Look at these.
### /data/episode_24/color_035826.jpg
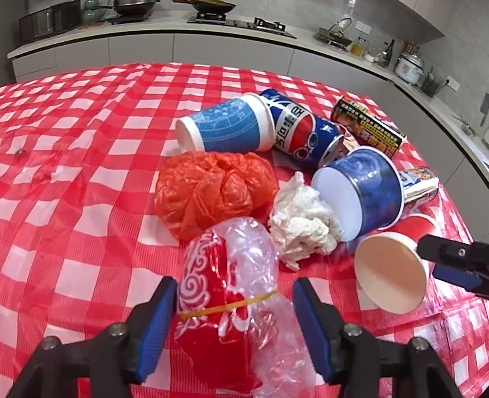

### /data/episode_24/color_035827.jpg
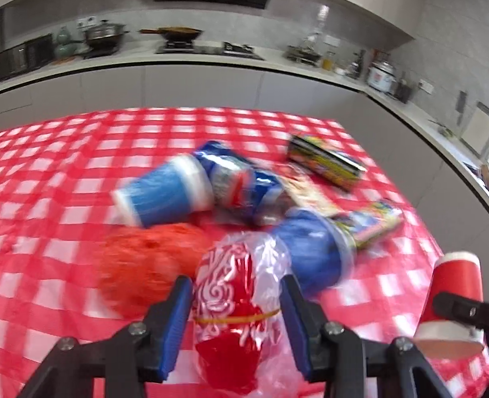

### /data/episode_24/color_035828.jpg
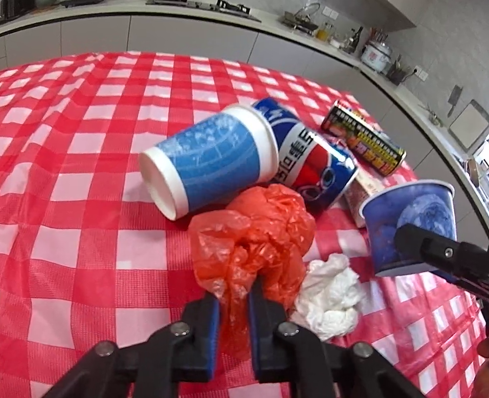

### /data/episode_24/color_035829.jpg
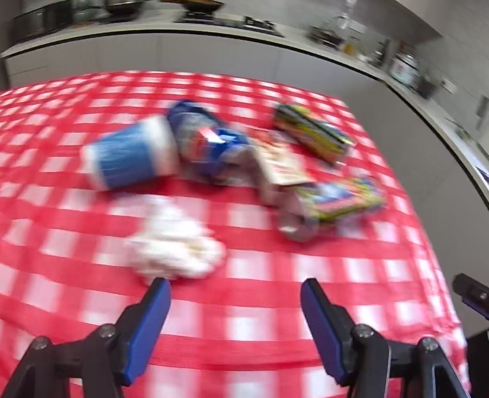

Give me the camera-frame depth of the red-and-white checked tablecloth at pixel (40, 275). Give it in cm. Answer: Roughly 15.3 cm.
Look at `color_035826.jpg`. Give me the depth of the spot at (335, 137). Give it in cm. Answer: Roughly 23.6 cm.
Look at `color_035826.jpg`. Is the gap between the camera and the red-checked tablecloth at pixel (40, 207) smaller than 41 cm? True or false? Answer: True.
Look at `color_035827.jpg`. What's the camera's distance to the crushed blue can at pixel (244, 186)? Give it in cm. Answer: Roughly 24.3 cm.
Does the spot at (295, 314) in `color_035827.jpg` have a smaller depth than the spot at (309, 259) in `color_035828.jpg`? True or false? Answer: True.
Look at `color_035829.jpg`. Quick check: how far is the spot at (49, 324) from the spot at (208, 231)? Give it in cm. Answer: Roughly 17.1 cm.
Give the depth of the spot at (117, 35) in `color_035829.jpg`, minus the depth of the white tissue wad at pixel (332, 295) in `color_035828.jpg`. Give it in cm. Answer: 100.2 cm.
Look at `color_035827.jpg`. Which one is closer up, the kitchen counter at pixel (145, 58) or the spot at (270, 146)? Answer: The spot at (270, 146).
